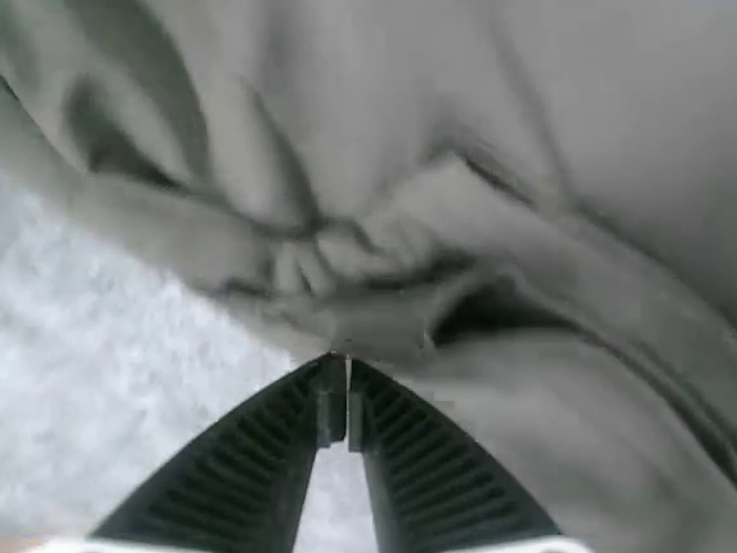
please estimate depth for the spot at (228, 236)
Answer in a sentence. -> I'd say 15cm.
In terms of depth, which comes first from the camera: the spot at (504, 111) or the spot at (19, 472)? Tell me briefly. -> Should be the spot at (504, 111).
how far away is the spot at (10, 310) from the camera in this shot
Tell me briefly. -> 18cm.
